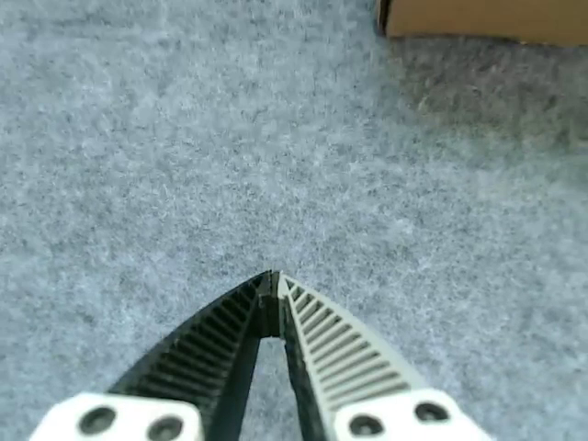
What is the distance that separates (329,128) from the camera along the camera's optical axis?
5.64 inches

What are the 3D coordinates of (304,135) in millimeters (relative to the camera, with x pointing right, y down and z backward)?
(6, -28, -144)

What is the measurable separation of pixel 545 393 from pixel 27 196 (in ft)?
0.603

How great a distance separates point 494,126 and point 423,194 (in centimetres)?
3.3

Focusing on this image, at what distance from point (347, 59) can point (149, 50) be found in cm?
7.2

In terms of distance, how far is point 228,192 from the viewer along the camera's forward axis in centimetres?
14.2

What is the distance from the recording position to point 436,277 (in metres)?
0.135

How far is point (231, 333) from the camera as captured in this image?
0.322 feet

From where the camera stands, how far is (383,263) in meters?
0.137

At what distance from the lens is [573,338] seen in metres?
0.130

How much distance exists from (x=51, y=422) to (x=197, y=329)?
35 millimetres

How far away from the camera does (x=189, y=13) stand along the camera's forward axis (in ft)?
0.502

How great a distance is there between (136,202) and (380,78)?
0.095 metres

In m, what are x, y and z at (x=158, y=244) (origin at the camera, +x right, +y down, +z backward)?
(-0.044, 0.010, -0.142)

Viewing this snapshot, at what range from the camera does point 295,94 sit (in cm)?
14.6

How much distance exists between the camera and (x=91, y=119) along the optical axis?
15.1 cm

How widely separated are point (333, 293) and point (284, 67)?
0.263 feet

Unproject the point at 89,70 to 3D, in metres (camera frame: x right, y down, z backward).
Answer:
(-0.073, -0.054, -0.154)
